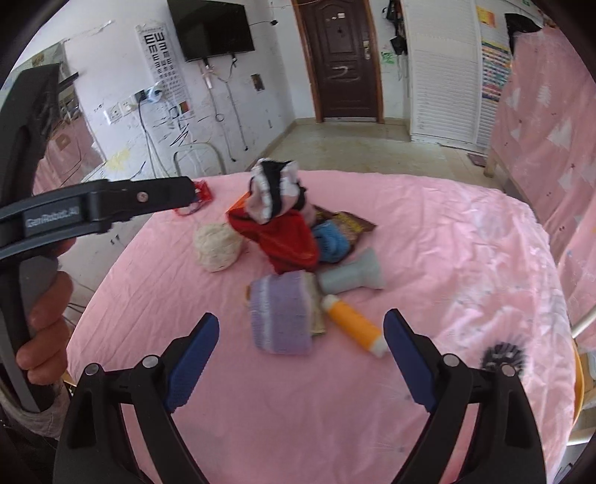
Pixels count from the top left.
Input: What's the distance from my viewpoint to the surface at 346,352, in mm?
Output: Roughly 142mm.
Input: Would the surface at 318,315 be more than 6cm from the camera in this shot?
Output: yes
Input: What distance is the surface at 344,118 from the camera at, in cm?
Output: Roughly 254.6cm from the viewpoint.
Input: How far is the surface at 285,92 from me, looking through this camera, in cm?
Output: It's roughly 229.7cm from the lens.
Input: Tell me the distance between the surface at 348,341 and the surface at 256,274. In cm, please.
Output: They're about 10.1cm apart.
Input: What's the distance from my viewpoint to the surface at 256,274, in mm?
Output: Somewhere near 204mm.
